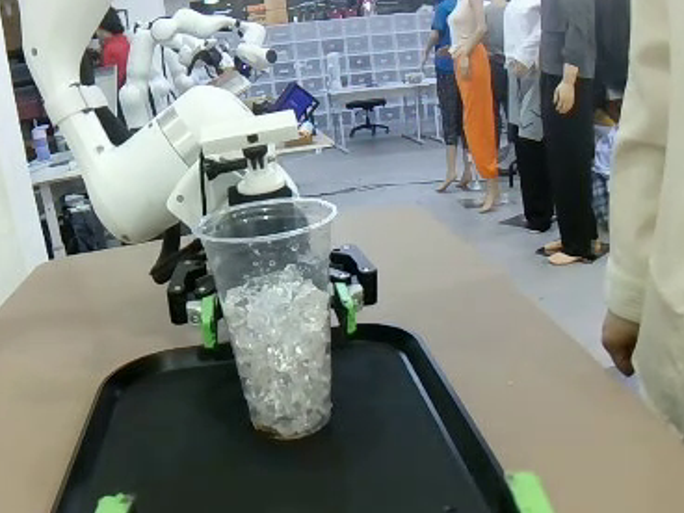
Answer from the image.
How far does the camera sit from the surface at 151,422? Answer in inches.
Approx. 18.1 inches
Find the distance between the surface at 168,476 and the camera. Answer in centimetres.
Approx. 39.1 centimetres
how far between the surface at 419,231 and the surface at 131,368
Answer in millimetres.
Approx. 429 millimetres
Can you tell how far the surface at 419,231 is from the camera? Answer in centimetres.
Approx. 84.2 centimetres
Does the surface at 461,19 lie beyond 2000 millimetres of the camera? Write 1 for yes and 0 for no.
1
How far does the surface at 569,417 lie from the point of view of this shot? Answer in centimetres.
Approx. 40.6 centimetres
